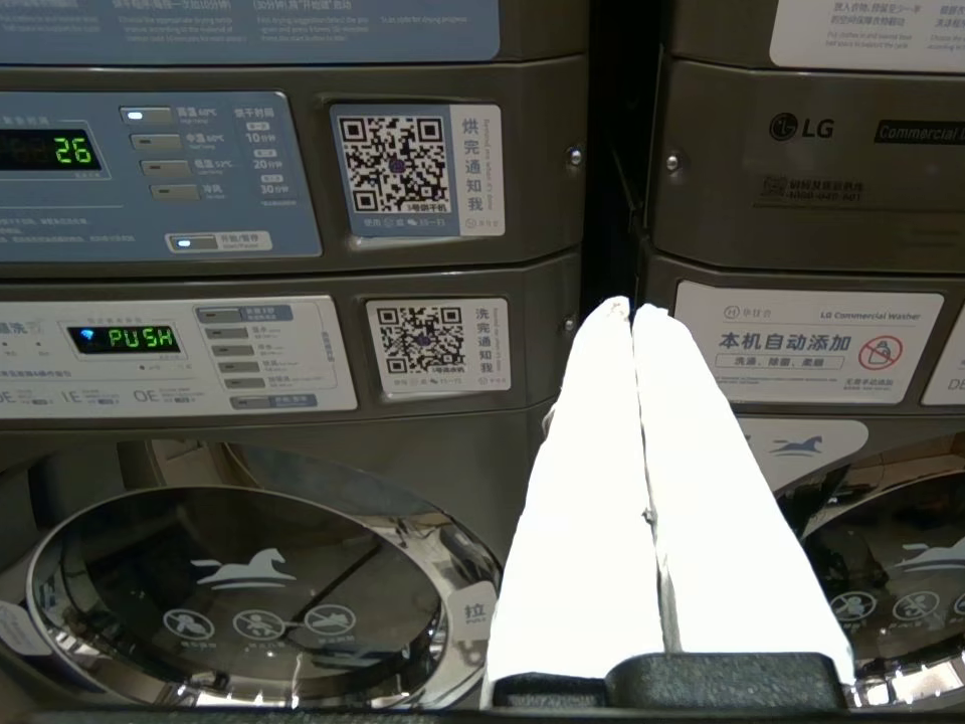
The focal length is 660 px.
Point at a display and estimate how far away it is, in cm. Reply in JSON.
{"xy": [99, 340], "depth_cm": 45.8}
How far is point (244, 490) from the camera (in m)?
0.58
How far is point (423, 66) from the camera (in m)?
0.37
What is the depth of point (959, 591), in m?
0.73
